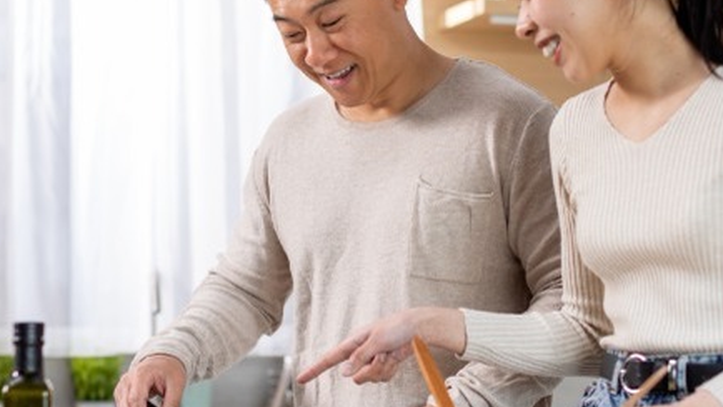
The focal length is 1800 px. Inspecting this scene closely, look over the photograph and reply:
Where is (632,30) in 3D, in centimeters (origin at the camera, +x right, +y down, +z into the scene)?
(32, -20, 211)

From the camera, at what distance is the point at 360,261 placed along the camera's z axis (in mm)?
2646

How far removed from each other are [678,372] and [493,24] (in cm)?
248

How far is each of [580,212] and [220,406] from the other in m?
2.48

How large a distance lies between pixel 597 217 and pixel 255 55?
7.78 feet

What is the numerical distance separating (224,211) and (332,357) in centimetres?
226

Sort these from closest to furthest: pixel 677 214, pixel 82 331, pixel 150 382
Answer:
pixel 677 214
pixel 150 382
pixel 82 331

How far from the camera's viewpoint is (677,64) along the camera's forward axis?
2115 millimetres

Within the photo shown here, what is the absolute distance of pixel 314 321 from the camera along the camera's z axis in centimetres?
271

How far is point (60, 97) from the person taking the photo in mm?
4297

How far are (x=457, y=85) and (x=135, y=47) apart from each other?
72.2 inches

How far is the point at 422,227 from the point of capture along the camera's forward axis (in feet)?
8.49

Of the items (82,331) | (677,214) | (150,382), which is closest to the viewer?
(677,214)

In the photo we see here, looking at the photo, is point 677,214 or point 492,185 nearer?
point 677,214

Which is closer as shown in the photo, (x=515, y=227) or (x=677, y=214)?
(x=677, y=214)

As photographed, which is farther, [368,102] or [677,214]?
[368,102]

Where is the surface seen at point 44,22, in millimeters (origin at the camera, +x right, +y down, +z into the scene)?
(-751, -428, 4288)

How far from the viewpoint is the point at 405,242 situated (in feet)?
8.52

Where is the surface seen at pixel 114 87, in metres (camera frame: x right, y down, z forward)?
(-0.59, -0.28, 4.32)

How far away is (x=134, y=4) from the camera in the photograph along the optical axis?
14.3ft

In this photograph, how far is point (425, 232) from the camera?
258 centimetres

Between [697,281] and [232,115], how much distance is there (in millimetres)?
2483

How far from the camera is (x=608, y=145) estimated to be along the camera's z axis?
7.09ft
